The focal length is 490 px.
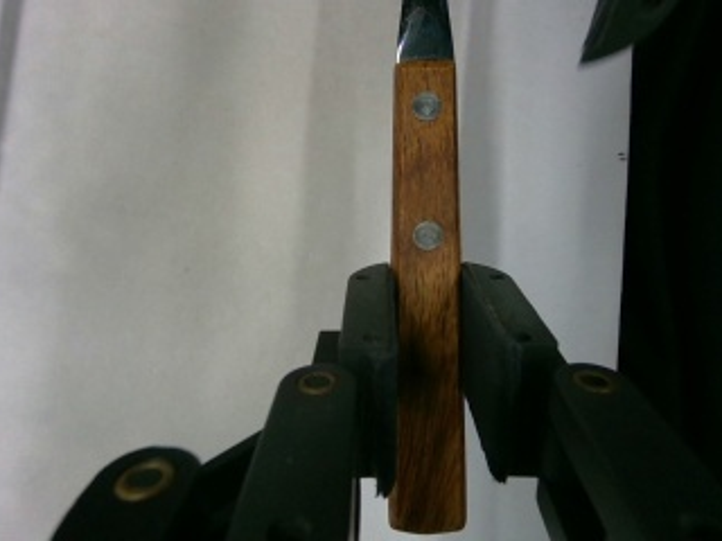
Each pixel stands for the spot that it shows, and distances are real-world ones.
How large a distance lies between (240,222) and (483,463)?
0.11 meters

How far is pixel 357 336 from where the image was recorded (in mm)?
71

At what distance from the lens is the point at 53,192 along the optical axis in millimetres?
175

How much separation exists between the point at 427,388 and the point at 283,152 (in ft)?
0.36

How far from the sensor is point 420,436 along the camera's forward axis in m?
0.08

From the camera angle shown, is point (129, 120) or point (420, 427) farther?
point (129, 120)

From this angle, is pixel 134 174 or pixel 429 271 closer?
pixel 429 271

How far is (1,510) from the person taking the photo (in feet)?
0.54

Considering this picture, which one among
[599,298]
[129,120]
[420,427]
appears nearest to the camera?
[420,427]

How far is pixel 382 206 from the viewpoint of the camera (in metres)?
0.16

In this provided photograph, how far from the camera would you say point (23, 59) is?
0.18m

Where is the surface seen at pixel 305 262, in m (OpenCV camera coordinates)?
(-0.018, -0.003, 0.164)

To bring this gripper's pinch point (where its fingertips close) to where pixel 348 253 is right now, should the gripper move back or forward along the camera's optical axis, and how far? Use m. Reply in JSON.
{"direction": "forward", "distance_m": 0.050}

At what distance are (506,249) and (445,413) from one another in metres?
0.09

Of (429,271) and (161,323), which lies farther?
(161,323)

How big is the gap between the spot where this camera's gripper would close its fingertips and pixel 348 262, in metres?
0.05

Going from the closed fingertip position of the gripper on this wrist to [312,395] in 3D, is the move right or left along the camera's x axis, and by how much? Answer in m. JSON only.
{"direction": "left", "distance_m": 0.022}

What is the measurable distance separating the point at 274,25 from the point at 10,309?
0.13 metres

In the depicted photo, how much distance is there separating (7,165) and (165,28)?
7.4cm

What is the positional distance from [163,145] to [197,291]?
53 mm

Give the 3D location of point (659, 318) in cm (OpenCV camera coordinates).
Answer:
(11.5, 1.9, 18.2)

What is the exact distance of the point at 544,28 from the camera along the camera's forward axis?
0.541ft

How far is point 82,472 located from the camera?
16.4cm

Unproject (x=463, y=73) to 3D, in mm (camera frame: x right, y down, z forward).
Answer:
(35, -68, 166)

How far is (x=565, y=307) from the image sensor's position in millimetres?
155

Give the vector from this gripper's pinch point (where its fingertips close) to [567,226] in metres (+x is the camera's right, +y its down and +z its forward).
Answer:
(0.052, -0.022, 0.044)

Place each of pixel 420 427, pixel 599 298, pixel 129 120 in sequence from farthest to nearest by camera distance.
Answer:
pixel 129 120 > pixel 599 298 > pixel 420 427
